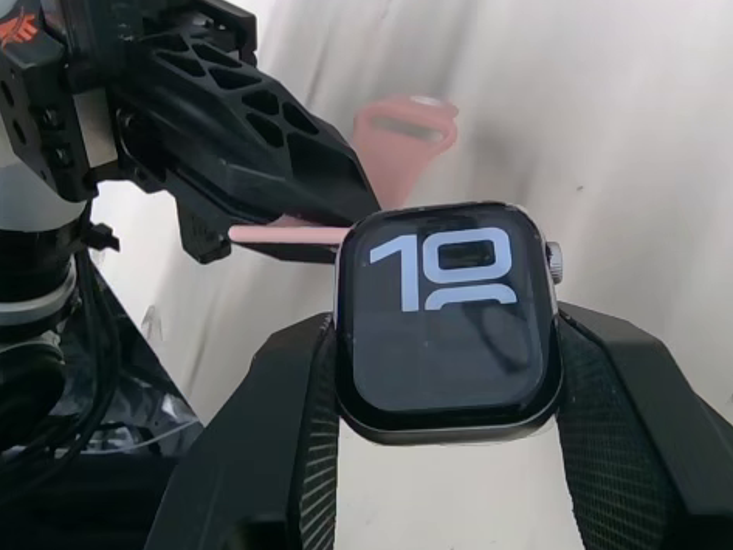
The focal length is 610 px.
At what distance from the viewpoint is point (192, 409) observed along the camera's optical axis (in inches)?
13.72

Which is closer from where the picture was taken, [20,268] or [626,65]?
[626,65]

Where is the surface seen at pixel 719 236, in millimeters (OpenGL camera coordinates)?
(80, 9, -135)

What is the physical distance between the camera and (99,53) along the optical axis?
127 millimetres

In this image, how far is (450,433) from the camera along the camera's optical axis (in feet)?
0.276

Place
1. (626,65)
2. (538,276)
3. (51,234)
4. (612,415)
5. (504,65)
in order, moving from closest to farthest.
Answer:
(612,415), (538,276), (626,65), (504,65), (51,234)

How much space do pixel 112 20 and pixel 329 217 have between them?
62 millimetres

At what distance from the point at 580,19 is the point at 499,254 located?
0.384 ft

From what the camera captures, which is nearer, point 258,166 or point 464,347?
point 464,347

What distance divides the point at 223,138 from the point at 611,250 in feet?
0.330

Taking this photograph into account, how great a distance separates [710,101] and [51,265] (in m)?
0.255

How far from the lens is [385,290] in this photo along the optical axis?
0.312ft

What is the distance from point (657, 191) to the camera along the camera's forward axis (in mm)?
149

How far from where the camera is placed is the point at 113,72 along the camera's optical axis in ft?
0.429

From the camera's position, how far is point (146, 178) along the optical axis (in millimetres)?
145

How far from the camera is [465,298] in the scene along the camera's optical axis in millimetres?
92

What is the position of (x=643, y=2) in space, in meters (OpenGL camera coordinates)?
(0.076, 0.074, -0.161)

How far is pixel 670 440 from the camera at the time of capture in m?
0.062

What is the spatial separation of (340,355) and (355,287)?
0.012 metres

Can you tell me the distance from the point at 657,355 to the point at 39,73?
0.411 feet

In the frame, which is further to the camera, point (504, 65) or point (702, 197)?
point (504, 65)

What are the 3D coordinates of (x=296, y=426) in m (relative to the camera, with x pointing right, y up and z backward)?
(-0.008, -0.017, -0.068)

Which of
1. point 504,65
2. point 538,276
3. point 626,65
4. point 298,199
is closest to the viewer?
point 538,276
